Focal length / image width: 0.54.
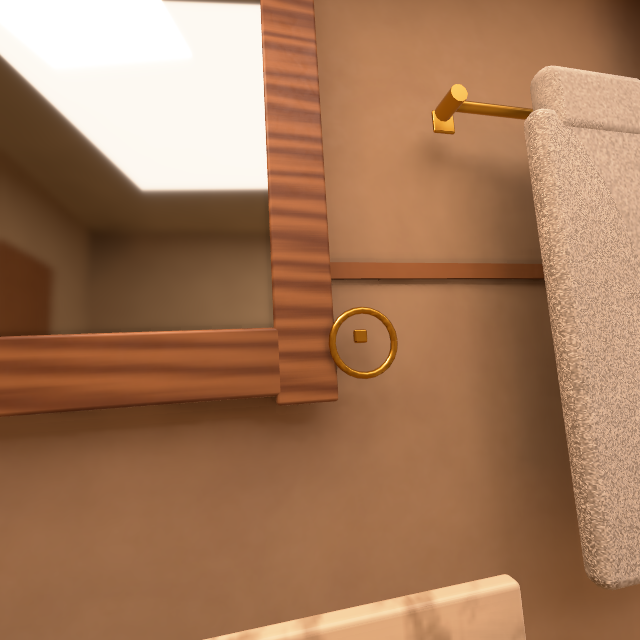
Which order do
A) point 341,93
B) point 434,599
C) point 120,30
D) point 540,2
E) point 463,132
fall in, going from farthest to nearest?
1. point 540,2
2. point 463,132
3. point 341,93
4. point 120,30
5. point 434,599

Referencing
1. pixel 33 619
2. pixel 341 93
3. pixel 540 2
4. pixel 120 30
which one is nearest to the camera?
pixel 33 619

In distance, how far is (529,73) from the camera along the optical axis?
108.6 centimetres

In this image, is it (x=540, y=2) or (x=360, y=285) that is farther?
(x=540, y=2)

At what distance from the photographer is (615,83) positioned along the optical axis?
2.709 feet

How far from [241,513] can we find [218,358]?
0.34 metres

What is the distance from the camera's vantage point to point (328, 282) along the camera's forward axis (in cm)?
76.8

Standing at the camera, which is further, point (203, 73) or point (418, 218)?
point (418, 218)

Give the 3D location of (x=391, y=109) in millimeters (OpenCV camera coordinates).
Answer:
(193, -569, 961)

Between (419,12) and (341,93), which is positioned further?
(419,12)

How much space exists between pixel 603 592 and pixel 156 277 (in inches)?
51.96

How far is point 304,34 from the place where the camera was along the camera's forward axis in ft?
2.74

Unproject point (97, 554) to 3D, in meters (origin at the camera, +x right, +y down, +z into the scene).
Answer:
(-0.428, 0.451, 0.684)

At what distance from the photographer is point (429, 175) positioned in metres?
0.96

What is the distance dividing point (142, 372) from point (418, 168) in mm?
834

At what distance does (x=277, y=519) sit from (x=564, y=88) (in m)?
1.14

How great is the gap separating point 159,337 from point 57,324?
0.18 metres

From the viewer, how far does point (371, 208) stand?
2.982 feet

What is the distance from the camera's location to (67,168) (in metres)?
0.69

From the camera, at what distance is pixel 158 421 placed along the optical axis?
2.418ft

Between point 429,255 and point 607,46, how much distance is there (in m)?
1.02

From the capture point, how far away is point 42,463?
68.4 centimetres

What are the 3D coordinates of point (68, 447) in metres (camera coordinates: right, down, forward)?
(-0.493, 0.250, 0.697)
